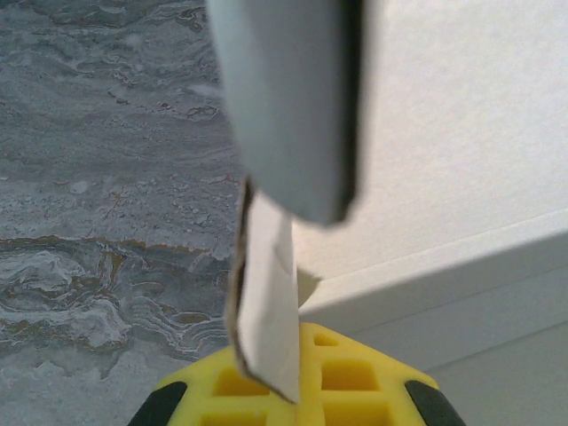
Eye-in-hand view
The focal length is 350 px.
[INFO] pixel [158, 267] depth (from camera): 7.0 inches
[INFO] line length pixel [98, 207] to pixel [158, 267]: 2.3 inches
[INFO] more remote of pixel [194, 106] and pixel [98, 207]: Pixel [194, 106]
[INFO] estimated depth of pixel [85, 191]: 8.2 inches
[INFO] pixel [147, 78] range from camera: 10.8 inches
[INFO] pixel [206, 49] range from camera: 11.7 inches
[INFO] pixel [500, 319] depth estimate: 6.2 inches
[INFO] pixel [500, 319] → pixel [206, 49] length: 11.4 inches
